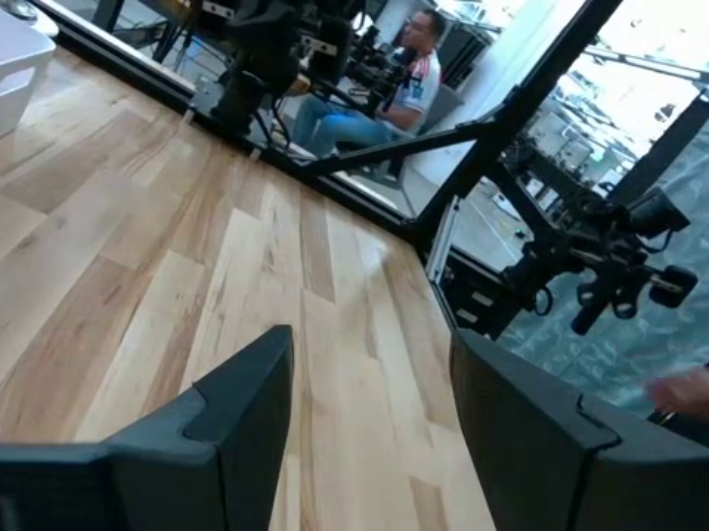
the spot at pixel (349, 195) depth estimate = 0.78 m
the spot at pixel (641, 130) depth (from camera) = 3.71 m
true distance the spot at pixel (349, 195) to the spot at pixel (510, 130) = 0.27 m
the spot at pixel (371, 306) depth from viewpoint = 0.56 m
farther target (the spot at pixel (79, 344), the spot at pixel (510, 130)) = the spot at pixel (510, 130)
